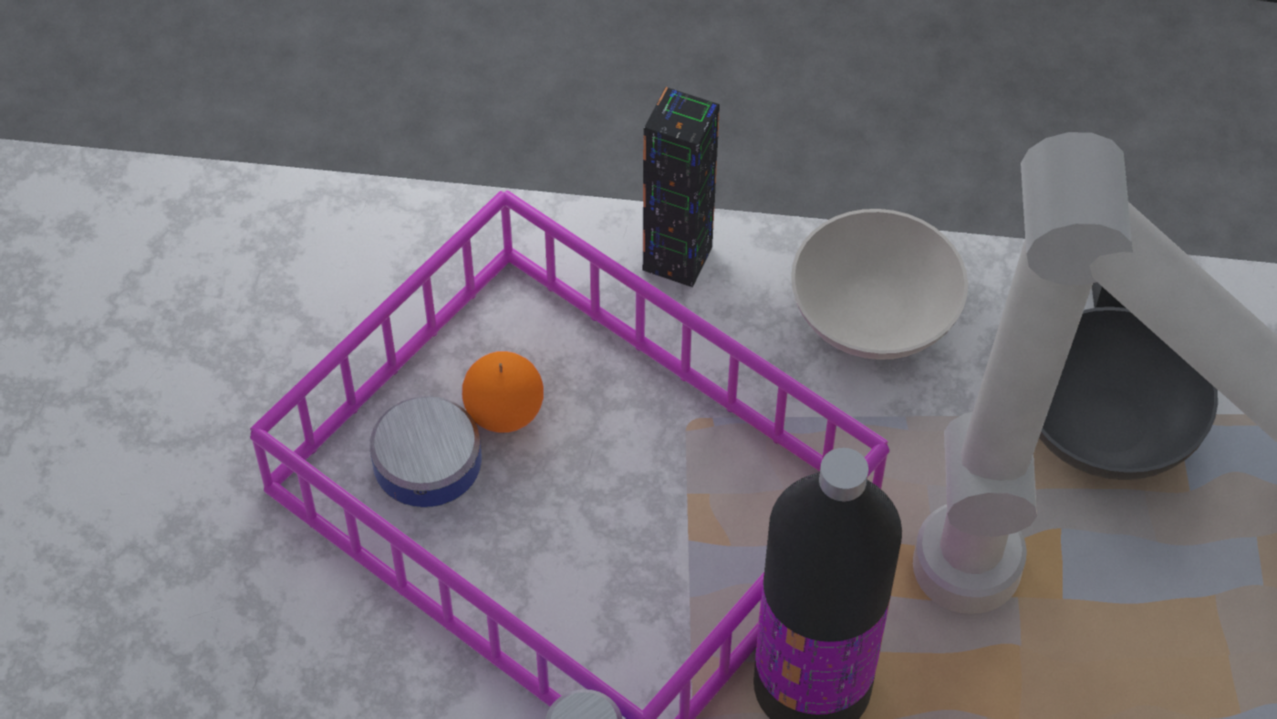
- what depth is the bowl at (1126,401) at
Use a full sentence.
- Measured from the camera, the bowl at (1126,401) is 6 ft away.
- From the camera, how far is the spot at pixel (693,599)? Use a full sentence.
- The depth of the spot at pixel (693,599) is 6 ft.
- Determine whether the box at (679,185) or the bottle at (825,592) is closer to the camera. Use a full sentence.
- Between the box at (679,185) and the bottle at (825,592), the one more in the foreground is the bottle.
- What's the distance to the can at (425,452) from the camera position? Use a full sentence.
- The estimated depth of the can at (425,452) from the camera is 6 ft.
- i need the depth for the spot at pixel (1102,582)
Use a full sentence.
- Seen from the camera, the spot at pixel (1102,582) lies at a depth of 6 ft.
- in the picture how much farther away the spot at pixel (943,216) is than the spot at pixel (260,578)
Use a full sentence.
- Along the optical axis, the spot at pixel (943,216) is offset behind the spot at pixel (260,578) by 4 ft.
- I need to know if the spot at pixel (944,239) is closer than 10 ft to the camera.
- yep
